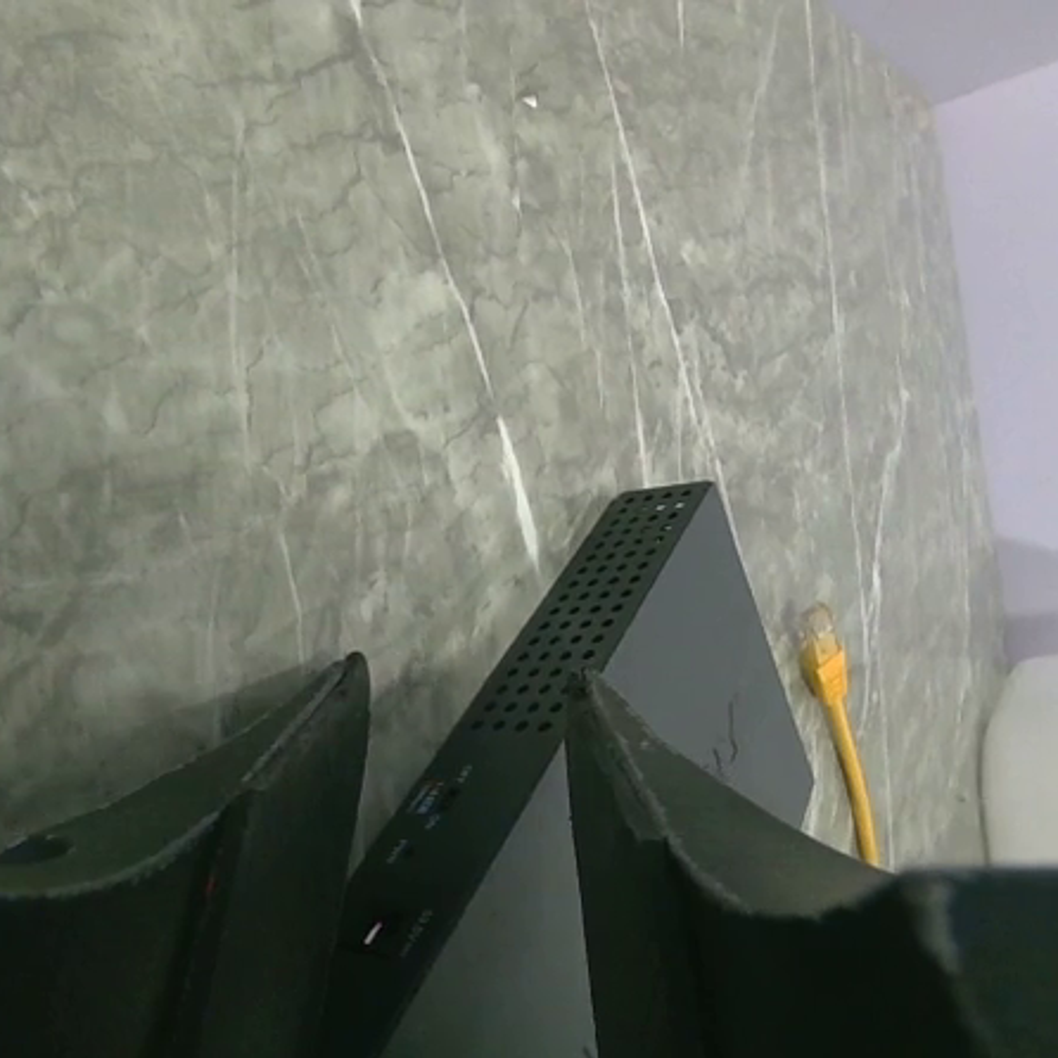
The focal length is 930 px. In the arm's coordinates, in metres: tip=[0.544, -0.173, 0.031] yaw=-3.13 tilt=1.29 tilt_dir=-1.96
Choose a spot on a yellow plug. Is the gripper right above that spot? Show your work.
Yellow plug: at (824, 663)
Spot straight below the gripper: (378, 690)
Error right in the picture ≈ 0.227 m
Error up in the picture ≈ 0.027 m
Picture right, in the arm's axes = (cos(yaw), sin(yaw)) = (cos(-3.13), sin(-3.13)) = (-1.000, -0.012)
Picture up, in the arm's axes = (-sin(yaw), cos(yaw)) = (0.012, -1.000)
Move = error right × picture right + error up × picture up = 0.227 × (-1.000, -0.012) + 0.027 × (0.012, -1.000) = (-0.227, -0.030) m
Goal = tip + move = (0.544, -0.173) + (-0.227, -0.030) = (0.317, -0.203) m
Distance to move = √((-0.227)² + (-0.030)²) = 0.229 m
Lined up (within 0.02 m)? 0.229 ≥ 0.02, so no
